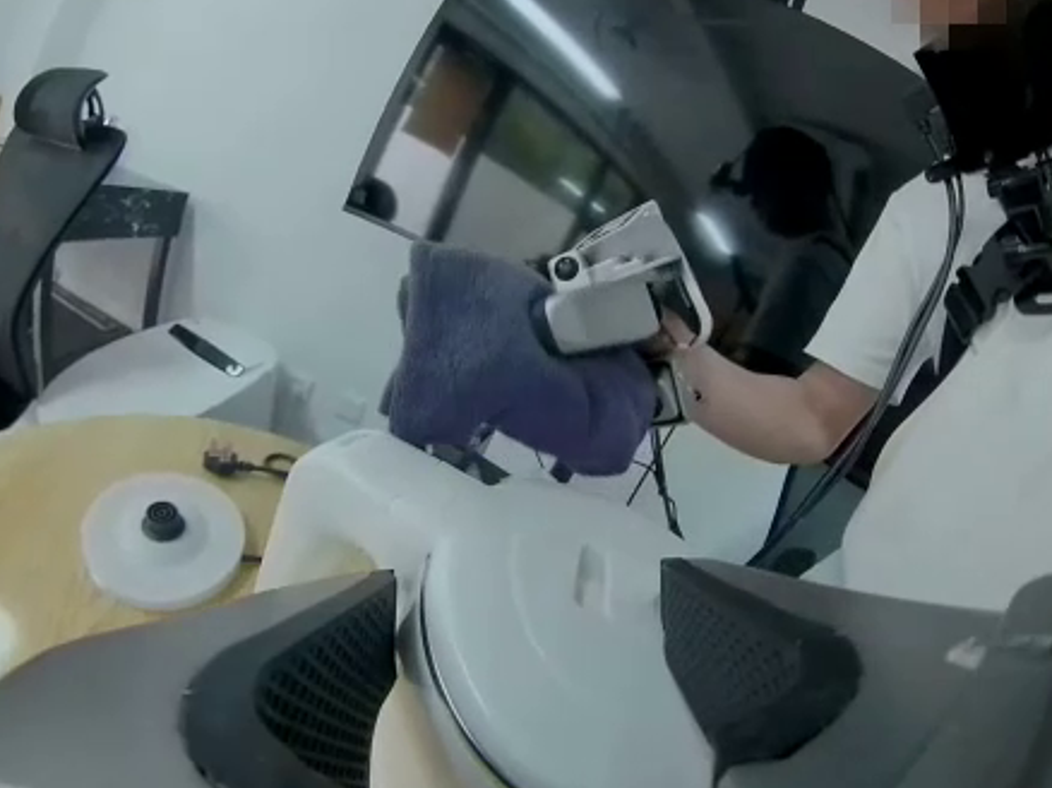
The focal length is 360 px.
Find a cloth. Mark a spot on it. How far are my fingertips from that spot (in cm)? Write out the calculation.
Where the fingertips would meet: at (542, 545), depth ≈ 11.0 cm
Cloth: at (474, 366), depth ≈ 11.7 cm
Ahead = object depth − fingertip depth = 11.7 − 11.0 = 0.7 cm
Right of the fingertips ≈ -2.2 cm
Down from the fingertips ≈ -5.7 cm
Distance = √(ahead² + right² + down²) = √(0.7² + (-2.2)² + (-5.7)²) = 6.1 cm
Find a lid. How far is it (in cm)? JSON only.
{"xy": [544, 630], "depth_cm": 8.4}
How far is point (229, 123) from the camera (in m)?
0.780
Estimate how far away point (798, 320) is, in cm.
46.6
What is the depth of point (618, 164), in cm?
52.5
